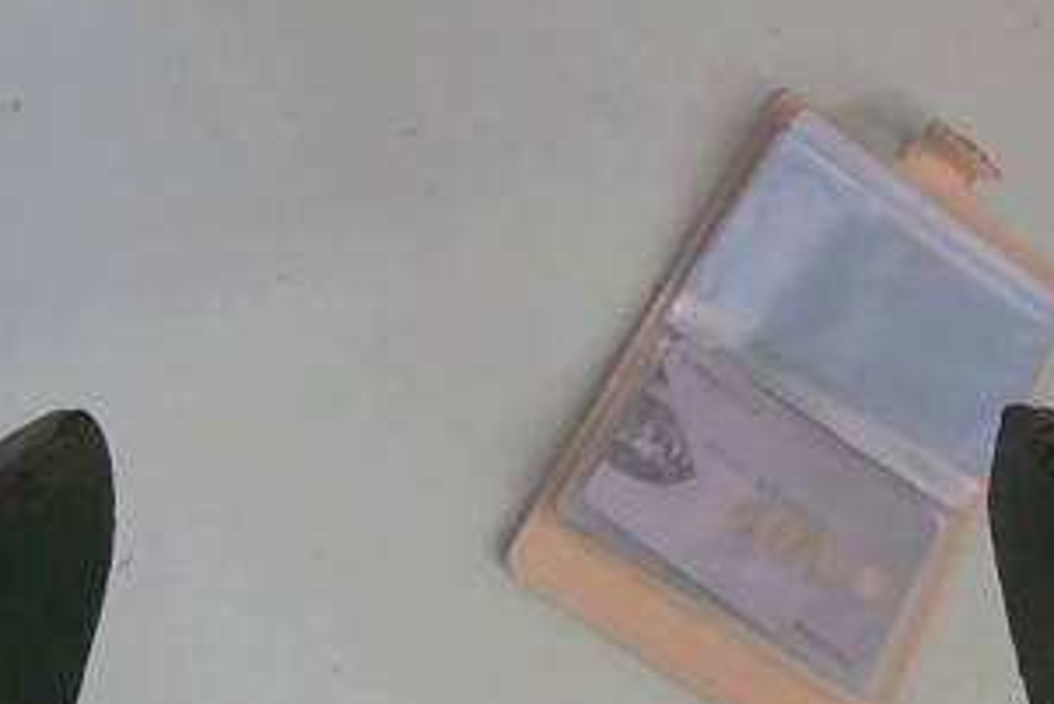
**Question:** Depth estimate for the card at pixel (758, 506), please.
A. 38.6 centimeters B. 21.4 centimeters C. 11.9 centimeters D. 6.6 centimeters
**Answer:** A

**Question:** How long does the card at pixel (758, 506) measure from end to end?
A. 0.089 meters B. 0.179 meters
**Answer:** A

